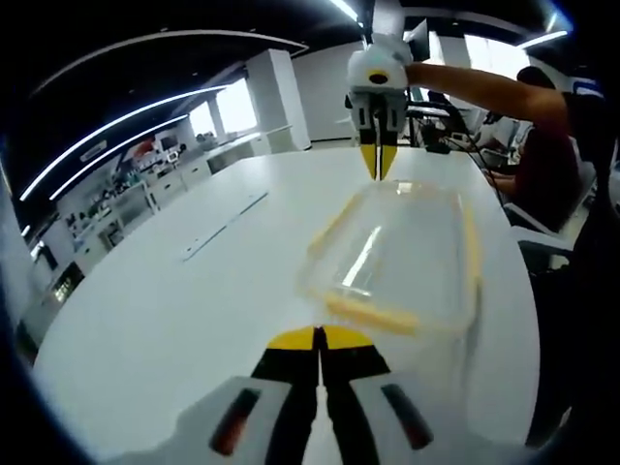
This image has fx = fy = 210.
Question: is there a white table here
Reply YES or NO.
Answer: YES

